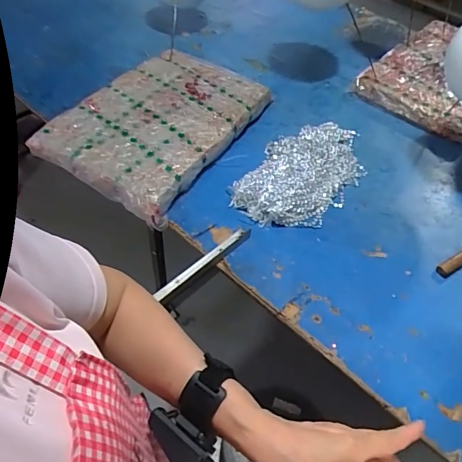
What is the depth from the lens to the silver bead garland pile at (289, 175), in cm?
95.7
